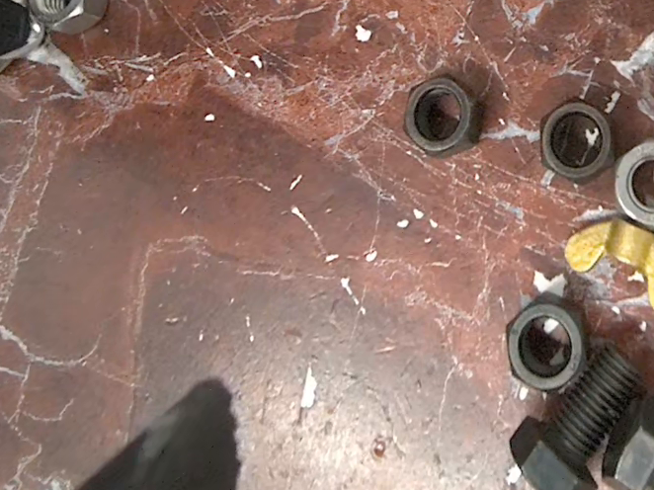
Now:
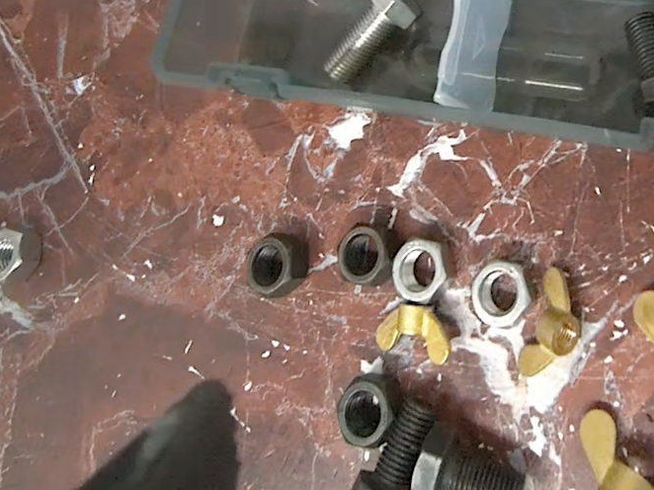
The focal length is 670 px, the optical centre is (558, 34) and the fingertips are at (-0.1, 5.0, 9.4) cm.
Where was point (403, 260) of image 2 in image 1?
[629, 163]
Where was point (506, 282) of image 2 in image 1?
out of view
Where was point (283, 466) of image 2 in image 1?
[402, 371]
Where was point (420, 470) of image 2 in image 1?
[633, 452]
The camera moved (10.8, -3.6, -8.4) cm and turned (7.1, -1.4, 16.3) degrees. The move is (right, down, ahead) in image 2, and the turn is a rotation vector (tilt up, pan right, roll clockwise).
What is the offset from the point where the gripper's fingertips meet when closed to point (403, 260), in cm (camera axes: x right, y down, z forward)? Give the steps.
In image 1: (629, 163)
Lens distortion: small
Without the rotation = (629, 163) rotated by (-7.1, 1.4, -16.3) degrees = (694, 222)
Shift in x = 694 - 403 = 291 px
Pixels from centre = 694 - 558 = 136 px
Depth = (focal length * move right - pixels from centre * move ahead) / shift = (670 * 10.8 - 136 * (-8.4)) / 291 = (7236 - (-1142.4)) / 291 = 8378.4 / 291 = 28.8 cm
Right of the camera ~ -6.6 cm
Down from the camera ~ 9.1 cm
Offset = (right, down, depth) - fingertips = (-6.6, 9.1, 28.8) - (-0.1, 5.0, 9.4) = (-6.5, 4.1, 19.4) cm
Between the fingers? no
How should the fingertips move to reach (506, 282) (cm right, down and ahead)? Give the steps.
In image 1: out of view, so can't triangulate
Depth by eye ~ 28.4 cm
Right of the camera ~ -2.2 cm
Down from the camera ~ 9.8 cm
Offset = (right, down, depth) - fingertips = (-2.2, 9.8, 28.4) - (-0.1, 5.0, 9.4) = (-2.1, 4.8, 19.0) cm
Between the fingers? no
